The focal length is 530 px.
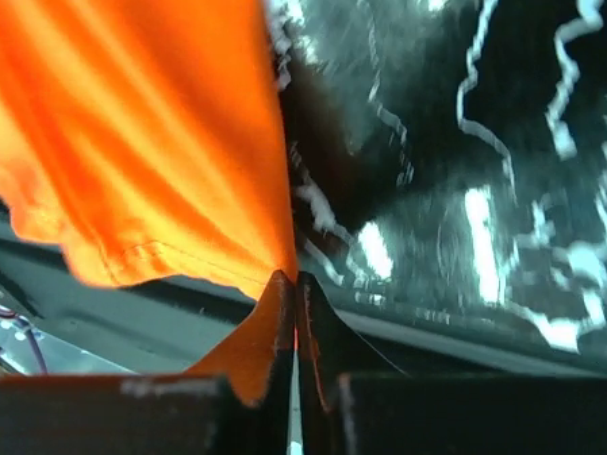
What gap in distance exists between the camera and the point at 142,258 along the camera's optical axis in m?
0.20

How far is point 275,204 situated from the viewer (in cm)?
13.9

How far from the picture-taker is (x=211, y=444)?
3.3 cm

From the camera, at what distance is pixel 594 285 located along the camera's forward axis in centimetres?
11.7

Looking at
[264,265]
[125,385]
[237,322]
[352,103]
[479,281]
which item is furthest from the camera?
[237,322]

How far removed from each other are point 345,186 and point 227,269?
0.180ft

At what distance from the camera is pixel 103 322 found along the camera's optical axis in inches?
13.52

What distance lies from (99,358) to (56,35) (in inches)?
13.71

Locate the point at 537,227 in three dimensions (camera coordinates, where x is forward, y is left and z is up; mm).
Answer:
(113, -50, 0)

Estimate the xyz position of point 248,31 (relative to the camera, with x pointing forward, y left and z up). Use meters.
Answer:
(0.109, 0.011, 0.041)

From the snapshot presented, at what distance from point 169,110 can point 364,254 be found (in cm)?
6.6

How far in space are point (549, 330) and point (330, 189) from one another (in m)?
0.07

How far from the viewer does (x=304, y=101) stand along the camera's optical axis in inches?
4.67

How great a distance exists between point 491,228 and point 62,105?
0.13 meters

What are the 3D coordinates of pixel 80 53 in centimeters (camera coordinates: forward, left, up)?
(13.5, 5.8, 4.5)

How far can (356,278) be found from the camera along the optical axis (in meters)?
0.16

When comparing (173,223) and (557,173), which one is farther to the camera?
(173,223)

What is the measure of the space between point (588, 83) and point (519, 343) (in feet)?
0.28

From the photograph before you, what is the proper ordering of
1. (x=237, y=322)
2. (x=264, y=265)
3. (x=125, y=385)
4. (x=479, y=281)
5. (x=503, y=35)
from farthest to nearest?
(x=237, y=322) → (x=264, y=265) → (x=479, y=281) → (x=503, y=35) → (x=125, y=385)

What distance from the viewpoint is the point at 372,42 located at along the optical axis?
0.10m

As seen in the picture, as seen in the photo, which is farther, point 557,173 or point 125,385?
point 557,173

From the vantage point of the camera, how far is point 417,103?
10.4 cm

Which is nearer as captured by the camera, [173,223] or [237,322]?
[173,223]
